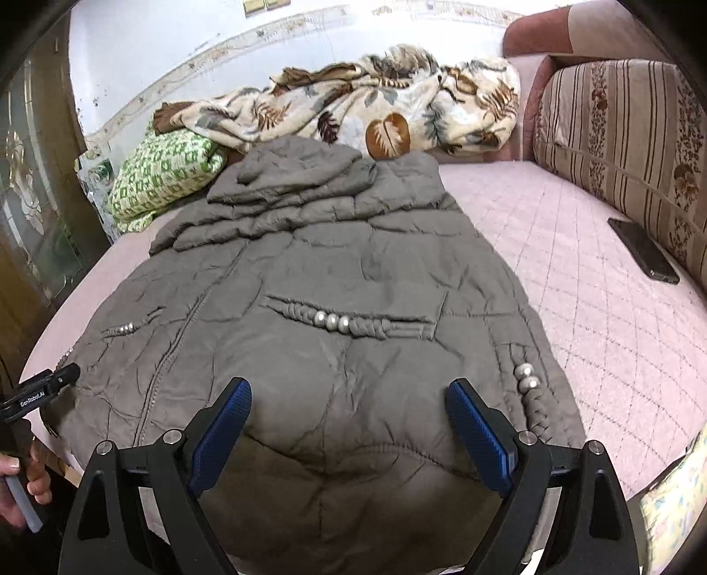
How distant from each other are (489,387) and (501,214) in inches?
11.80

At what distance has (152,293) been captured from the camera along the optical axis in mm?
279

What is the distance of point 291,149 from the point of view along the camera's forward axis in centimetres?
40.4

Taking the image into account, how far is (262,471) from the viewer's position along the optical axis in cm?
11.0

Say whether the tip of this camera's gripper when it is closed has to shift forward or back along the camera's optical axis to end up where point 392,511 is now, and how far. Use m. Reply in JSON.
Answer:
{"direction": "back", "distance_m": 0.041}

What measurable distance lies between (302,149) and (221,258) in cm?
23.9

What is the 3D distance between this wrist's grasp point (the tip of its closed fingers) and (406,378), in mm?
28

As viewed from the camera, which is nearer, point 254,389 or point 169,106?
point 254,389

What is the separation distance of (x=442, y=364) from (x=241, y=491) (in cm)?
12.1

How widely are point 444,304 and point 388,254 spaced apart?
0.08m

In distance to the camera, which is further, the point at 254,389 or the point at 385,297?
the point at 385,297

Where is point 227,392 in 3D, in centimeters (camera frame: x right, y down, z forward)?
(-5.0, 3.6, 10.0)

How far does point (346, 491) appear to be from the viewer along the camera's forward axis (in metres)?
0.10

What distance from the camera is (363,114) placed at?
1.781 ft

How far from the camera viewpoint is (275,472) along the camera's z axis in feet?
0.36

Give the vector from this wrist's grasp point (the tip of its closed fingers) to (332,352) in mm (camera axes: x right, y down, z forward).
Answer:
(-12, -8, 34)

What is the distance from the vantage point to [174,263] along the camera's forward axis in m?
0.33

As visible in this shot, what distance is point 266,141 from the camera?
57.4 cm

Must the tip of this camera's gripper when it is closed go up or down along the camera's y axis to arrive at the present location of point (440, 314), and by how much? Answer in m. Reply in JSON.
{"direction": "up", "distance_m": 0.031}

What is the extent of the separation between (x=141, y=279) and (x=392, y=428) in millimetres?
399

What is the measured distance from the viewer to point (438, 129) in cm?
50.3

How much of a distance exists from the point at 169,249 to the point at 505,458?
489 millimetres

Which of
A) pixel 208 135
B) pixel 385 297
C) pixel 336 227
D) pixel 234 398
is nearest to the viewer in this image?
pixel 234 398

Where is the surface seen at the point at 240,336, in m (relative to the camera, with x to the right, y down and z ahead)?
(-0.078, 0.022, 0.183)

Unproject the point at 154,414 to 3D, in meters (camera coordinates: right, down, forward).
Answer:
(-0.134, 0.075, 0.140)

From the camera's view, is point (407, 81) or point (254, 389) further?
point (407, 81)

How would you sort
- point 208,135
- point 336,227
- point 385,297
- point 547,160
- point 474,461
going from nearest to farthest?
point 474,461 < point 385,297 < point 336,227 < point 547,160 < point 208,135
